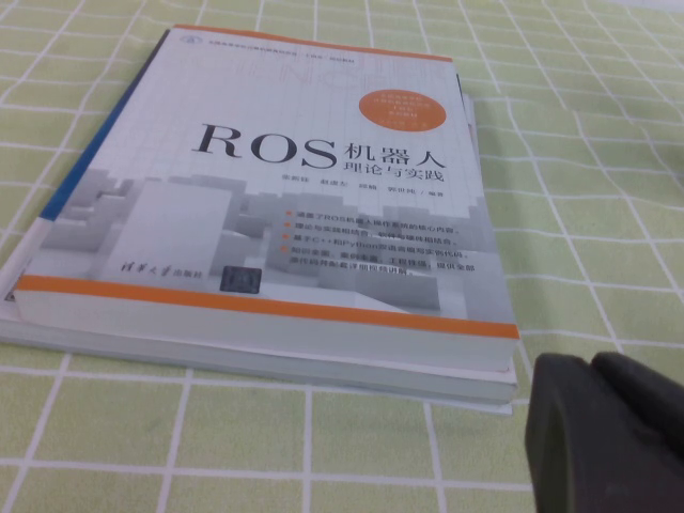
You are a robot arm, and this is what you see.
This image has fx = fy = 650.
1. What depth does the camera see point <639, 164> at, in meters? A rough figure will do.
0.42 meters
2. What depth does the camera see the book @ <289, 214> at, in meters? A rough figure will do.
0.30 meters
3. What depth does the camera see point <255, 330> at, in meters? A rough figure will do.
0.26 meters
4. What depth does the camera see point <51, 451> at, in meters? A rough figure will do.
0.25 meters
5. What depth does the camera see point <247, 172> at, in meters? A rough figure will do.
0.33 meters
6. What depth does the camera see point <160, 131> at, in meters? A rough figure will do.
0.35 meters
